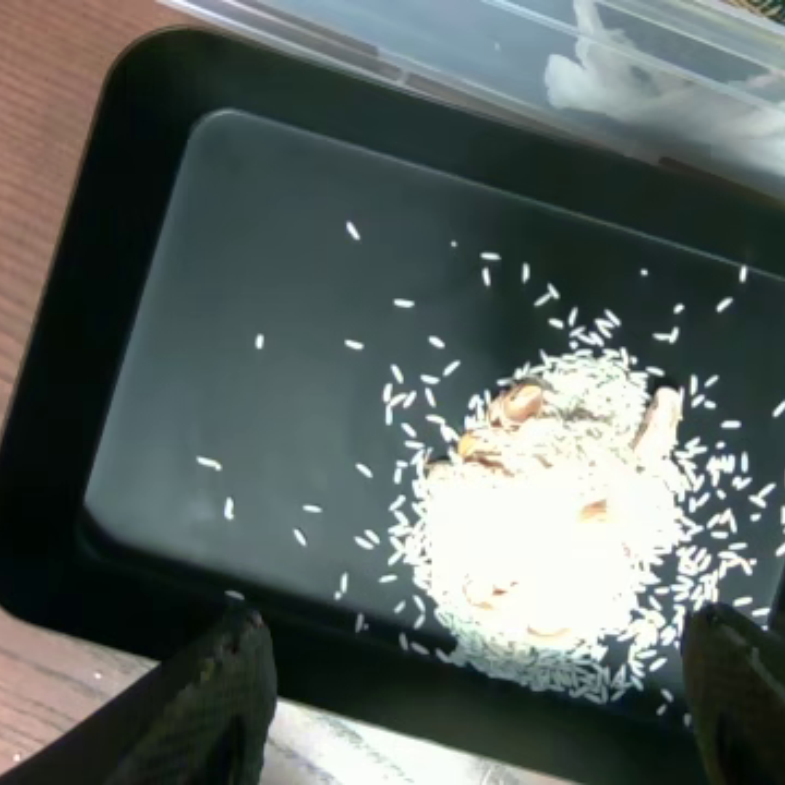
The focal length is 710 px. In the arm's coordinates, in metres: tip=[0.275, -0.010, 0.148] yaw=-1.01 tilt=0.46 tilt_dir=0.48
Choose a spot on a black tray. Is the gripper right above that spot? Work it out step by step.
Black tray: at (256, 149)
Going straight down, the gripper lands at: (450, 492)
Offset right in the image ≈ -0.070 m
Offset up in the image ≈ 0.120 m
Image right, in the arm's axes = (cos(yaw), sin(yaw)) = (cos(-1.01), sin(-1.01)) = (0.532, -0.847)
Image up, in the arm's axes = (-sin(yaw), cos(yaw)) = (0.847, 0.532)
Move = offset right * image right + offset up * image up = -0.070 * (0.532, -0.847) + 0.120 * (0.847, 0.532) = (0.064, 0.123) m
Target = tip + move = (0.275, -0.010) + (0.064, 0.123) = (0.339, 0.113) m
Distance to move = sqrt(0.064^2 + 0.123^2) = 0.139 m
Lined up (within 0.02 m)? 0.139 >= 0.02, so no
